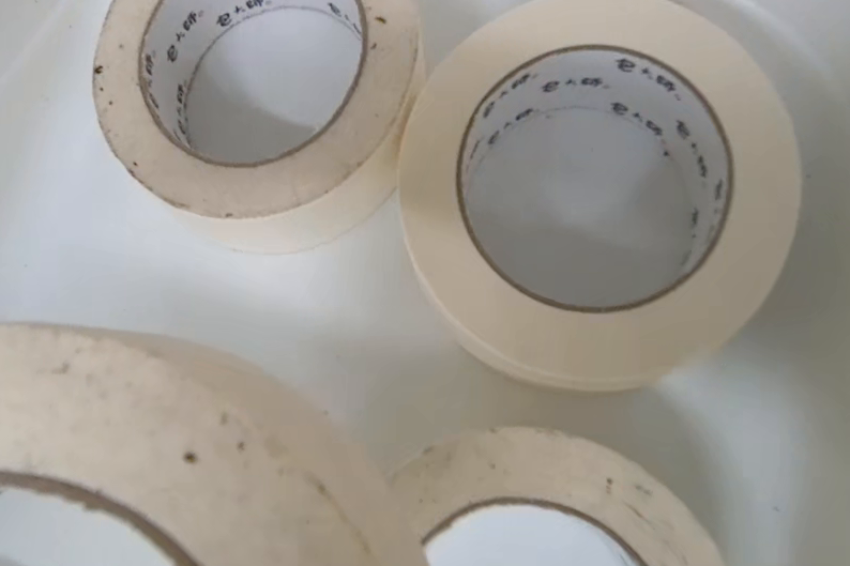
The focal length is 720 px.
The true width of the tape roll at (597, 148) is 11.8 centimeters.
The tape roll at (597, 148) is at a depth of 25.5 centimeters.
